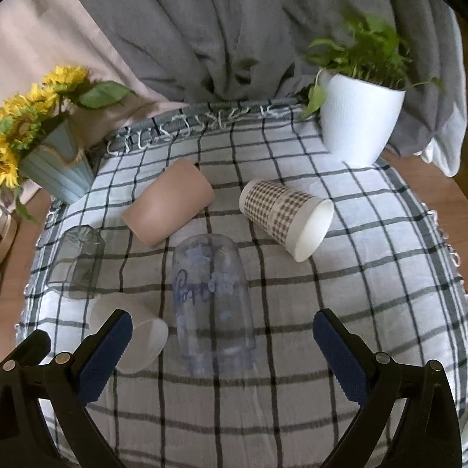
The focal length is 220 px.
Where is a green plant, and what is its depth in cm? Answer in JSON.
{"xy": [359, 119], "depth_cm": 23.1}
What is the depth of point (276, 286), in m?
0.23
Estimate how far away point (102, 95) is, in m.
0.28
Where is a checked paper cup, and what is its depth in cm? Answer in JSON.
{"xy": [287, 218], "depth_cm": 20.7}
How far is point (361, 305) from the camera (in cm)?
20.3
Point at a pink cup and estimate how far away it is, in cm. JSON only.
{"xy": [167, 202], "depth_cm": 25.4}
